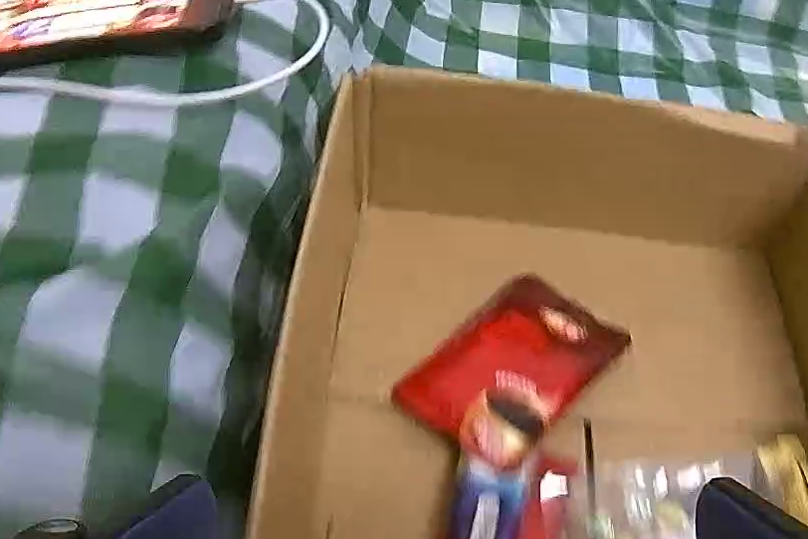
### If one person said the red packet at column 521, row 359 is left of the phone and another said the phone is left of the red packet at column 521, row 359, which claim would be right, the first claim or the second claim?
the second claim

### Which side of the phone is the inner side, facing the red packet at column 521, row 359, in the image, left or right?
right

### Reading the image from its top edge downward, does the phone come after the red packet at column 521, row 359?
no

